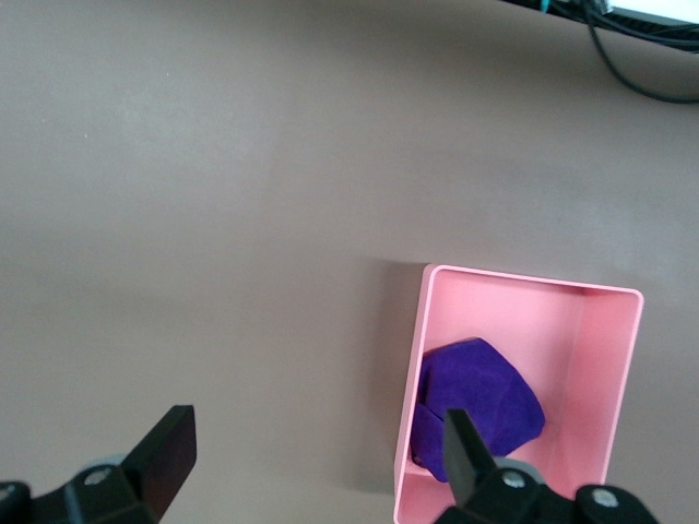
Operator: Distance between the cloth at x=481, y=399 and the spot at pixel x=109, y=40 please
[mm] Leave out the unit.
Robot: 668
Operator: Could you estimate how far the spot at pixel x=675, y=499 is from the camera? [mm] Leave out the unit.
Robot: 607
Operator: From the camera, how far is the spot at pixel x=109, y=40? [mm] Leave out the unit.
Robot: 537
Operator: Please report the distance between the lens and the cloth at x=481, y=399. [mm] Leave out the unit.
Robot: 552
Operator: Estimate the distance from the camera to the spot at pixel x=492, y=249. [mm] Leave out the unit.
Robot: 567
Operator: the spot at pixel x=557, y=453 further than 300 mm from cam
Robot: Yes.
